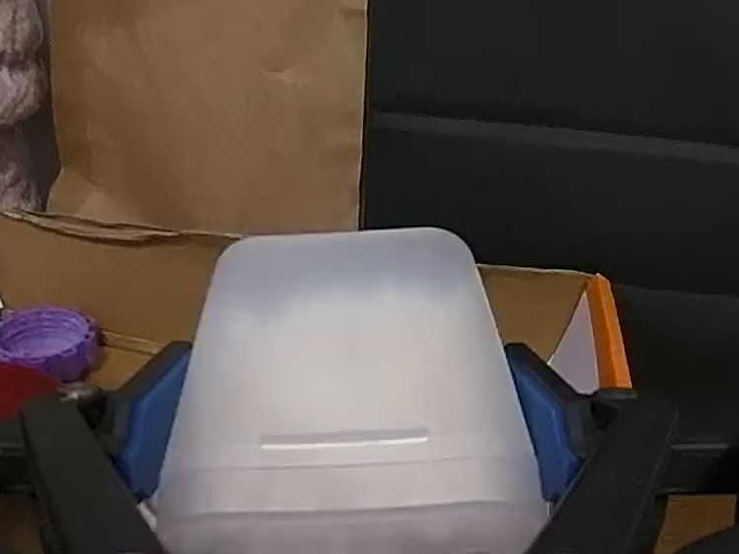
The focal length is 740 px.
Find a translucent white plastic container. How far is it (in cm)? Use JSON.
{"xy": [349, 418], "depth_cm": 9.3}
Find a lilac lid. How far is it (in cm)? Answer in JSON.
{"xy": [58, 342], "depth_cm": 31.3}
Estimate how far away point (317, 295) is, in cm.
12.0
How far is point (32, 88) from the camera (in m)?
0.407
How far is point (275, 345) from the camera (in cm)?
10.8
